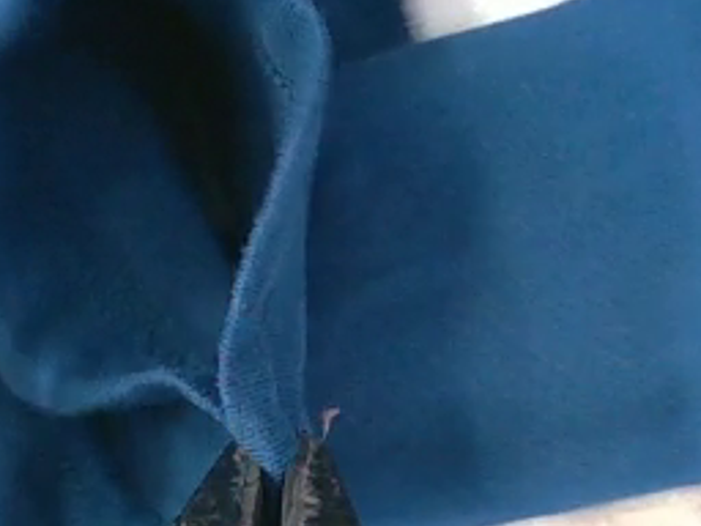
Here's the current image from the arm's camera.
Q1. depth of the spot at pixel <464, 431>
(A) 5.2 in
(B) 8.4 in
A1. B

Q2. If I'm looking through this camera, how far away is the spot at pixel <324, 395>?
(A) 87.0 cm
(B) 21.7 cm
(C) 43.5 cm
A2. B

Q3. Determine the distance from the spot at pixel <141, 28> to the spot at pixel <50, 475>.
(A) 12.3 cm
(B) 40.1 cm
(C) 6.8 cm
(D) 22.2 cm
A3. C

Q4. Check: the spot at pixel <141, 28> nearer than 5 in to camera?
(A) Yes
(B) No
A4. B

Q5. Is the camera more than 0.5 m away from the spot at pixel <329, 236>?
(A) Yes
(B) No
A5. B

